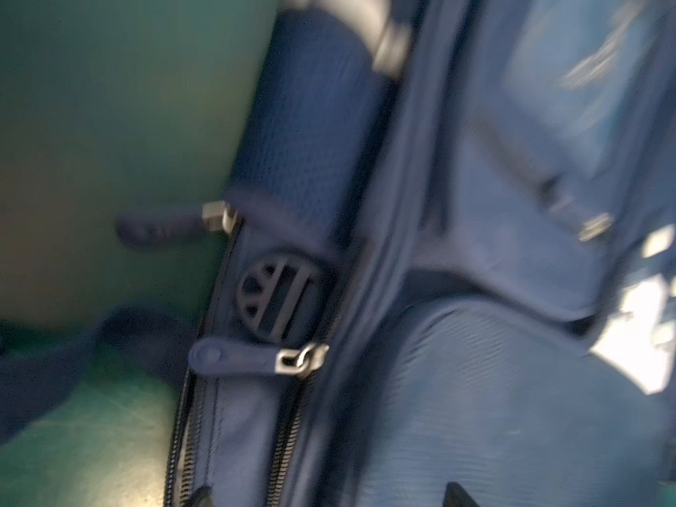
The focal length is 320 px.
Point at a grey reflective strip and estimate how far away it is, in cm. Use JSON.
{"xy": [383, 35], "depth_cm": 11.3}
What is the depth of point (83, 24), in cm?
10.8
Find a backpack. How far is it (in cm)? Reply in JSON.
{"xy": [478, 211], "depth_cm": 11.8}
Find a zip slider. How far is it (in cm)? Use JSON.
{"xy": [225, 358], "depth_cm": 10.2}
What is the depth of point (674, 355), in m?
0.198
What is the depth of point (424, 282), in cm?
12.2
